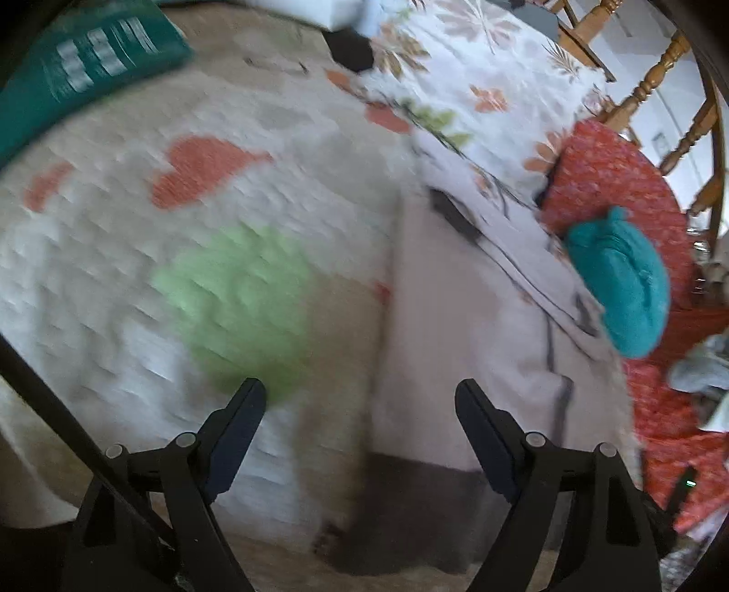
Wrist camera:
Need depth of the point at 399,458 from the camera. I need it in m.
0.125 m
From the camera, how far is the point at 314,336? I need it in m.
0.133 m
From the camera's point of view, which is nearer: the point at 277,395 or the point at 397,352?
the point at 277,395
Give the depth of the point at 426,503 relative to the camera. I need it in m.
0.117 m
When you look at this picture and think about how far things are from the camera, which would you say is nearer, the point at 239,142 or the point at 172,187?
the point at 172,187
